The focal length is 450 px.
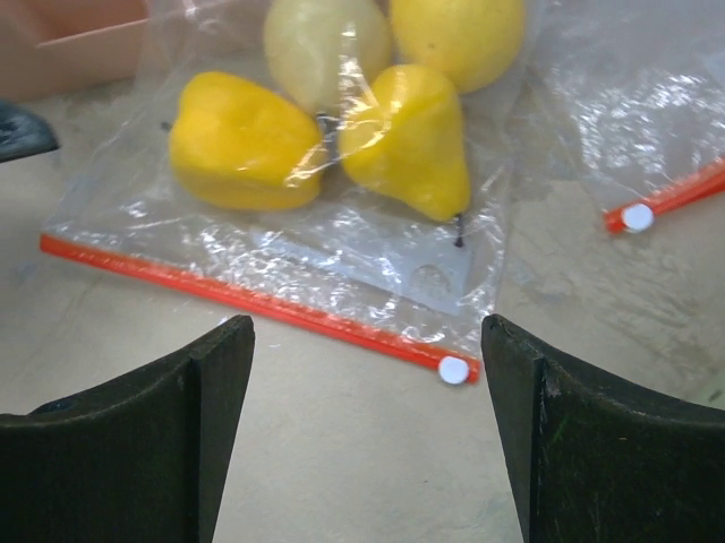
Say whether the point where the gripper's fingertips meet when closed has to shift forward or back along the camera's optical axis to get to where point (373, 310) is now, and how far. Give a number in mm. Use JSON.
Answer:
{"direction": "forward", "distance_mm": 119}

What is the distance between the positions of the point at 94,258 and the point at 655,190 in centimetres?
35.8

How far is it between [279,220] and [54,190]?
0.171 meters

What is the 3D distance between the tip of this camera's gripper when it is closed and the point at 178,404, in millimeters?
70

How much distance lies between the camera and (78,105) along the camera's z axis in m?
0.333

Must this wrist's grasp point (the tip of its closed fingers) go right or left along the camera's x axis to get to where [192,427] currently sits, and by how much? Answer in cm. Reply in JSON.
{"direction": "left", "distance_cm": 3.9}

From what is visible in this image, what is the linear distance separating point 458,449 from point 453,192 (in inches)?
5.69

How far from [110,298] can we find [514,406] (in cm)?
27.1

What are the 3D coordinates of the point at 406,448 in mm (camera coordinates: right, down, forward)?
(20, 96, 248)

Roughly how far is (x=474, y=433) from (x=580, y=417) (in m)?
0.177

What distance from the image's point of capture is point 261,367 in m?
0.268

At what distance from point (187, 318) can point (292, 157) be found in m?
0.122

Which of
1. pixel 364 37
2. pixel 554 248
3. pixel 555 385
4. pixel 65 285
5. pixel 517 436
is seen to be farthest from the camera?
pixel 65 285

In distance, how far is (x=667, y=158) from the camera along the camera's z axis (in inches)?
10.87

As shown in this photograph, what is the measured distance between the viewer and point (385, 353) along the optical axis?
10.24 inches

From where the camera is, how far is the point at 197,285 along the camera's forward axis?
0.911 ft

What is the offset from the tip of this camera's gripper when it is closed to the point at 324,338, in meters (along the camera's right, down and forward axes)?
(-0.026, 0.021, 0.119)

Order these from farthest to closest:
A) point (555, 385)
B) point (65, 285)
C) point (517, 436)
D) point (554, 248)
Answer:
1. point (65, 285)
2. point (554, 248)
3. point (517, 436)
4. point (555, 385)

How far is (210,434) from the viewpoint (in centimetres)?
11.0

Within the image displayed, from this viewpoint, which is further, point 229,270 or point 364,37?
point 229,270

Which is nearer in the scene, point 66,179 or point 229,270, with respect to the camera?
point 229,270

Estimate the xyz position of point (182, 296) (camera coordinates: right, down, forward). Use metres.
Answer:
(-0.120, 0.012, 0.285)

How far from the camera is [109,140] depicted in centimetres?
32.2

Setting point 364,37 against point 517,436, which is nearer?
point 517,436

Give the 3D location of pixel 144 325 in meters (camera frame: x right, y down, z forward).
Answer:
(-0.144, 0.030, 0.282)

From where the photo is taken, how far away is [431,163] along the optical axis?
0.245m

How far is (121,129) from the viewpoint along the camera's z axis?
1.060 ft
